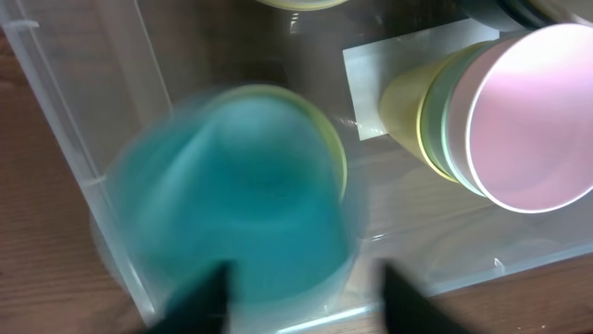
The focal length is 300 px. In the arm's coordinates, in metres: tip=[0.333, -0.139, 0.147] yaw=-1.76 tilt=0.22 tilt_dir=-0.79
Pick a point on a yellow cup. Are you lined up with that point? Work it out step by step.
Yellow cup: at (404, 96)
Spot straight below the gripper: (273, 157)
Offset right in the image ≈ 0.079 m
Offset up in the image ≈ 0.052 m
Image right, in the arm's axes = (cos(yaw), sin(yaw)) = (cos(-1.76), sin(-1.76)) = (-0.188, -0.982)
Image up, in the arm's axes = (-sin(yaw), cos(yaw)) = (0.982, -0.188)
Move = offset right · image right + offset up · image up = 0.079 · (-0.188, -0.982) + 0.052 · (0.982, -0.188) = (0.036, -0.087) m
Goal = tip + move = (0.333, -0.139) + (0.036, -0.087) = (0.369, -0.226) m
Length of the move = √(0.036² + (-0.087)²) = 0.094 m
Lined up (within 0.02 m)? 0.094 ≥ 0.02, so no
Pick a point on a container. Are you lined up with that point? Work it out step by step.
Container: at (515, 156)
Spot straight below the gripper: (273, 157)
Offset right in the image ≈ 0.104 m
Offset up in the image ≈ 0.027 m
Image right, in the arm's axes = (cos(yaw), sin(yaw)) = (cos(-1.76), sin(-1.76)) = (-0.188, -0.982)
Image up, in the arm's axes = (-sin(yaw), cos(yaw)) = (0.982, -0.188)
Move = offset right · image right + offset up · image up = 0.104 · (-0.188, -0.982) + 0.027 · (0.982, -0.188) = (0.007, -0.107) m
Goal = tip + move = (0.333, -0.139) + (0.007, -0.107) = (0.340, -0.246) m
Length of the move = √(0.007² + (-0.107)²) = 0.107 m
Lined up (within 0.02 m)? 0.107 ≥ 0.02, so no
